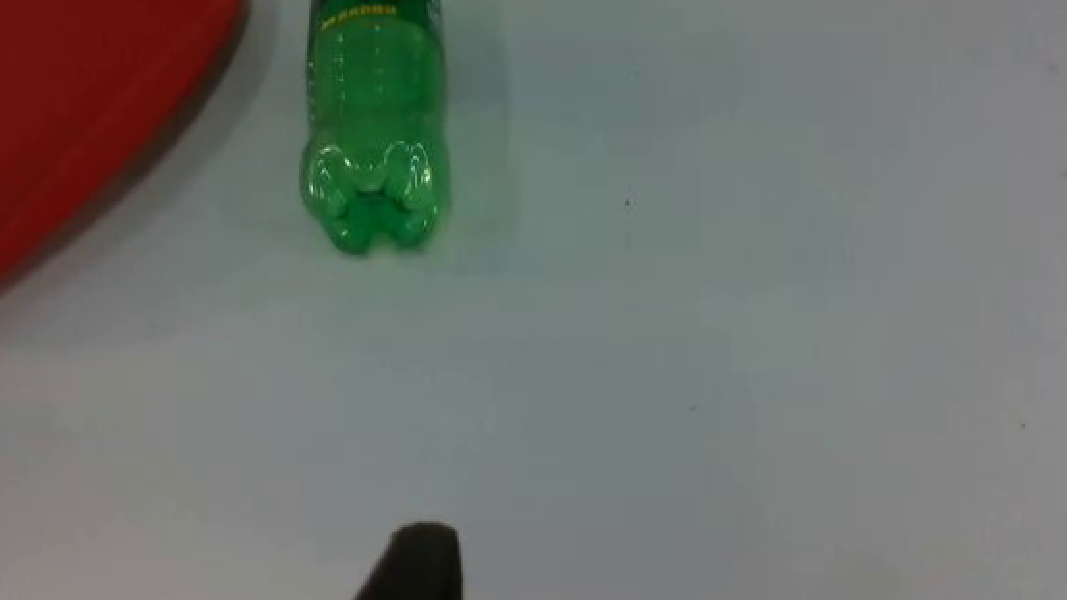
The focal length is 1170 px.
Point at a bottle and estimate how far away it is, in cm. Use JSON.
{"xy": [375, 153], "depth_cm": 47.8}
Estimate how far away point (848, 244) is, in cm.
51.5
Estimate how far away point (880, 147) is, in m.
0.55
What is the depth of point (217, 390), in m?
0.47
